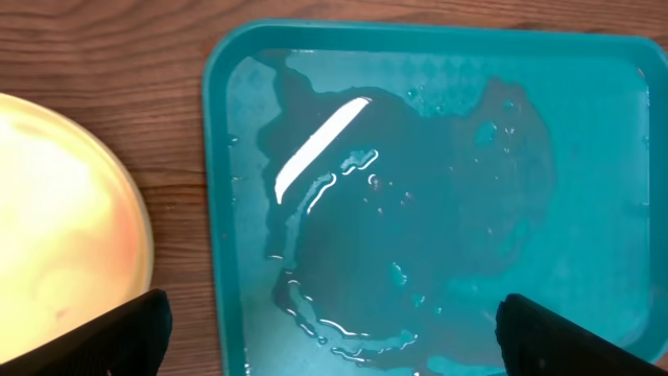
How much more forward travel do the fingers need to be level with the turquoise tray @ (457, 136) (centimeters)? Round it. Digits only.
19
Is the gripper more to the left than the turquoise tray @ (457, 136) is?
yep
